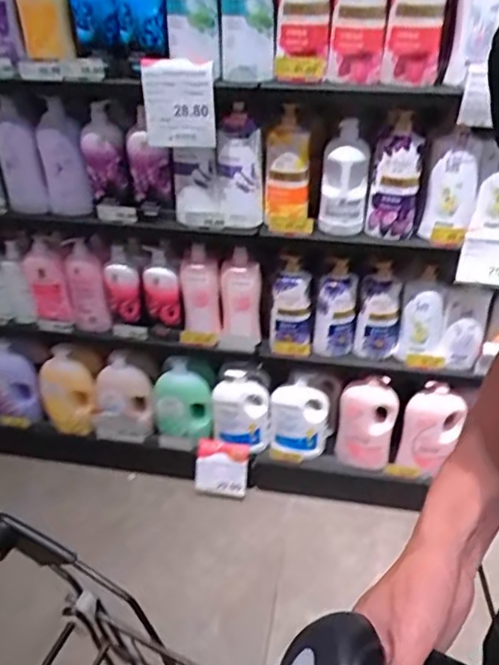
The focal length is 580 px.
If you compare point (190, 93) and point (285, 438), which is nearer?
point (190, 93)

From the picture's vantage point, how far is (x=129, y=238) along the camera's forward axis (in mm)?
1461

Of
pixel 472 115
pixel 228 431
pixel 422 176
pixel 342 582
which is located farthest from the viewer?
pixel 228 431

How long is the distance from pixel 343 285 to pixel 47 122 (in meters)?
0.772

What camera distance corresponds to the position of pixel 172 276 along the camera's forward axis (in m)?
1.447

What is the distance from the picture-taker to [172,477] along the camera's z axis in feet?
5.773

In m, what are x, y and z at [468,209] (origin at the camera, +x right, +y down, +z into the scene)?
(0.456, -0.256, 1.224)

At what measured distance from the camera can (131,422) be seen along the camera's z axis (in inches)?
66.48

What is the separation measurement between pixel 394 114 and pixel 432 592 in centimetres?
105.6

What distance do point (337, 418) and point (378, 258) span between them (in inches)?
19.15

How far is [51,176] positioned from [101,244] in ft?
0.636

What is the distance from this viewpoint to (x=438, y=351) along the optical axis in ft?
4.660

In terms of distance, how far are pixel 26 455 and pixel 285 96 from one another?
133.7cm

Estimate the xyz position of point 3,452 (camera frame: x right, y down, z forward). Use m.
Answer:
(-0.797, 0.390, 1.851)

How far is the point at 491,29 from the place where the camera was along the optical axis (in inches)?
40.85

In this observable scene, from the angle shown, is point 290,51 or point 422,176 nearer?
point 290,51

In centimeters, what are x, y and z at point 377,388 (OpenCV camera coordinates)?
(33.2, 14.7, 150.2)

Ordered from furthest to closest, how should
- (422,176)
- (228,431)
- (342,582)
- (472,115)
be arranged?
(228,431), (342,582), (422,176), (472,115)

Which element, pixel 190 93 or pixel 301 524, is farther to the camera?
pixel 301 524

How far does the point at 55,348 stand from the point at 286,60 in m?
1.025

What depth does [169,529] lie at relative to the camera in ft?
5.336

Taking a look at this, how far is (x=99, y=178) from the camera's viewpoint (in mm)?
1334

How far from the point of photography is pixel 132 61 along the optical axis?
120.6cm
